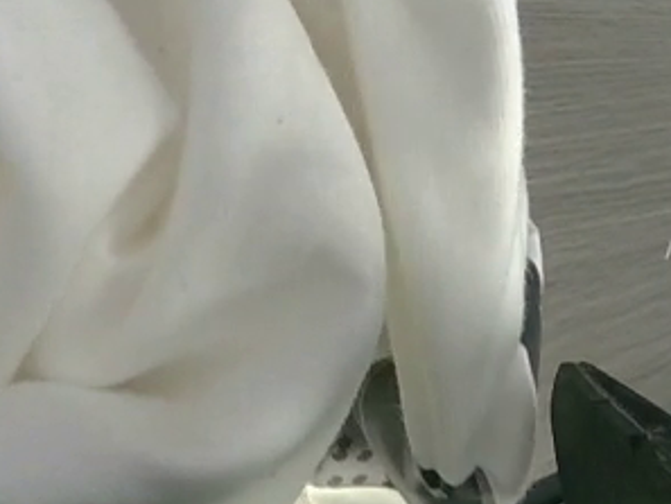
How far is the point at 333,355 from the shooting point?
12.0 centimetres

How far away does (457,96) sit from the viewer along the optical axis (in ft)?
0.403

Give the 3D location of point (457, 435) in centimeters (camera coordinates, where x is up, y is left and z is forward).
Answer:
(-2.8, -1.9, 13.3)

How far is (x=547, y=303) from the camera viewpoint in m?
0.337

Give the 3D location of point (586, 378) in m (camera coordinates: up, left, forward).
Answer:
(-0.019, -0.037, 0.129)

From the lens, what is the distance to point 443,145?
0.125m

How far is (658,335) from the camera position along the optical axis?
403 mm

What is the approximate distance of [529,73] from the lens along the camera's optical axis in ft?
0.944

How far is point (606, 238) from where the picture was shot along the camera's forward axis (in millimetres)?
349

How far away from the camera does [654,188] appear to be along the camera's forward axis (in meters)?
0.358

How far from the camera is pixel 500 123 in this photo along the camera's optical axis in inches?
4.84

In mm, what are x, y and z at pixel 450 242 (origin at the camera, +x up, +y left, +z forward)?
(1, -17, 127)
